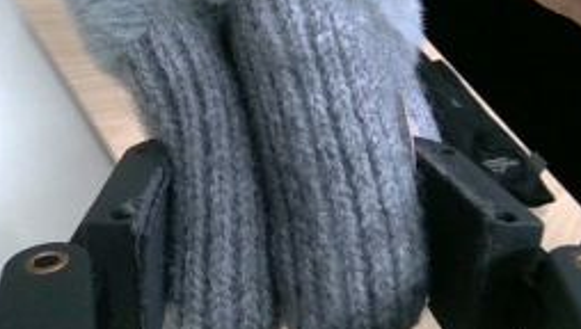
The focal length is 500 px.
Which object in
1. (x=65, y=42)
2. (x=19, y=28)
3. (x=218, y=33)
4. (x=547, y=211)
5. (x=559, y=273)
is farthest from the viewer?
(x=547, y=211)

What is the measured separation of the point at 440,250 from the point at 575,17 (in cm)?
18.5

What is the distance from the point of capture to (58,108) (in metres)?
0.168

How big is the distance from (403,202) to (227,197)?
0.029 metres

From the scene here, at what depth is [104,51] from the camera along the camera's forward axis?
0.288 feet

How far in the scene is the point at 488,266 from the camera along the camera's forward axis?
0.076 m

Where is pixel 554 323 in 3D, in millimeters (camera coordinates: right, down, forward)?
(33, 20, 66)

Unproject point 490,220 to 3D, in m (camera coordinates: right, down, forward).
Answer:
(0.029, 0.008, 0.075)

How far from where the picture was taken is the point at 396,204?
0.083m

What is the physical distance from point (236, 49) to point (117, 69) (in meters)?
0.023

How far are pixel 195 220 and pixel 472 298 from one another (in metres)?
0.045

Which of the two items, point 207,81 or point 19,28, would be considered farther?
point 19,28

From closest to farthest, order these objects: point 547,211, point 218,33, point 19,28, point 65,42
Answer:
point 218,33
point 19,28
point 65,42
point 547,211

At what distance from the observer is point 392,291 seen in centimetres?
8.2

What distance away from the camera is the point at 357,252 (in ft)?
0.265

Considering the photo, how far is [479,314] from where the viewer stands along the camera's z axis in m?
0.079

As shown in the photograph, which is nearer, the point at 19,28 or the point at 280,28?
the point at 280,28

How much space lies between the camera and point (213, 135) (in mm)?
86

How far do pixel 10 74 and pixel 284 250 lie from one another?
15.3 cm

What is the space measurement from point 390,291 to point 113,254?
44 mm

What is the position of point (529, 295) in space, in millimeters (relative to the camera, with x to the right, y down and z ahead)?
(33, 18, 74)

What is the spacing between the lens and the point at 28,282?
0.060 m

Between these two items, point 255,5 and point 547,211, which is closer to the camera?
point 255,5
